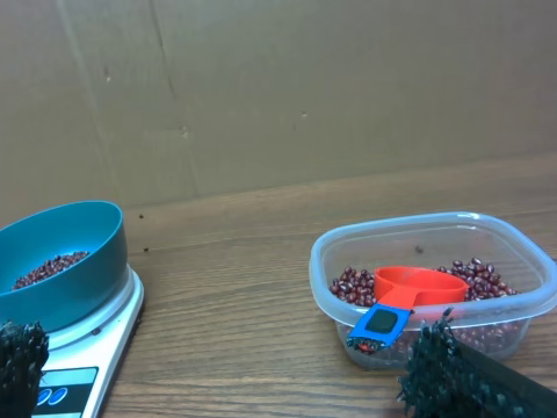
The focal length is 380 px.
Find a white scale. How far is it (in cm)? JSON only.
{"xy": [88, 344], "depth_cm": 34.2}
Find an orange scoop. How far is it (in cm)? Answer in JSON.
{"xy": [409, 286], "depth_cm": 27.6}
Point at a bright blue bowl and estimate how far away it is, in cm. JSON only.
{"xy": [78, 226], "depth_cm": 44.7}
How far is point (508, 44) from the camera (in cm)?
49.4
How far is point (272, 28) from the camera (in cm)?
52.2
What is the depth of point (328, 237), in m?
0.33
